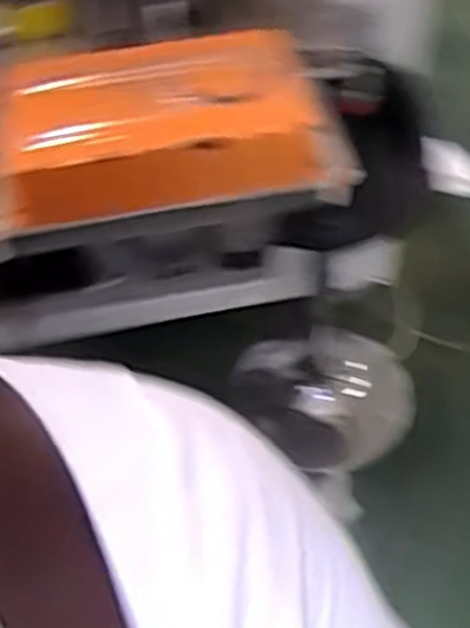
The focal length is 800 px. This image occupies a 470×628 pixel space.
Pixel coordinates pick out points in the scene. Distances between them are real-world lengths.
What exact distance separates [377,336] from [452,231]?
429 mm

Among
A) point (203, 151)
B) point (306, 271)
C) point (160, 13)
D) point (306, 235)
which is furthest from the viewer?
point (306, 271)

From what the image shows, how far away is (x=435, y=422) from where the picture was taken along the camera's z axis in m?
1.781

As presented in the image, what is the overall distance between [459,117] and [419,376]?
1013mm

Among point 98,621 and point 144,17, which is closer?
point 98,621

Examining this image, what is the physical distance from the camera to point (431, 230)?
2120mm

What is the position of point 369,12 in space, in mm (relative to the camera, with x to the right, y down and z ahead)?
(235, -529, 1371)

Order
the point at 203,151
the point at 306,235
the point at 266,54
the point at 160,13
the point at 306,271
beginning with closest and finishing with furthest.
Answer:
1. the point at 203,151
2. the point at 266,54
3. the point at 160,13
4. the point at 306,235
5. the point at 306,271

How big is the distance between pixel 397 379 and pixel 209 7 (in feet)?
3.257

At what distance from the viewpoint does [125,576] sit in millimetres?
224

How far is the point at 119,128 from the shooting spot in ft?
2.899

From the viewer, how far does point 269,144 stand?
0.878 metres

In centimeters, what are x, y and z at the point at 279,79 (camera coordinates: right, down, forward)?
(5.1, -27.3, 92.2)

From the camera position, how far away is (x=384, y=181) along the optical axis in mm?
1344

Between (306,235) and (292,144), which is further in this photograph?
(306,235)

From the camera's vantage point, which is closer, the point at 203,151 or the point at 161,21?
the point at 203,151

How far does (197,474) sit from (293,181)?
27.50 inches

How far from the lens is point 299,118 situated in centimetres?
88.7

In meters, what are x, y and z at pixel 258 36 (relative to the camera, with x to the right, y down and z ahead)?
(0.028, -0.346, 0.982)

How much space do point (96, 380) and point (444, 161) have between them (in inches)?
86.55

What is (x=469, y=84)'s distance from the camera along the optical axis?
8.315ft

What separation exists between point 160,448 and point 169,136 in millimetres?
678

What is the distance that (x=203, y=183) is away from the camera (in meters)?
0.898
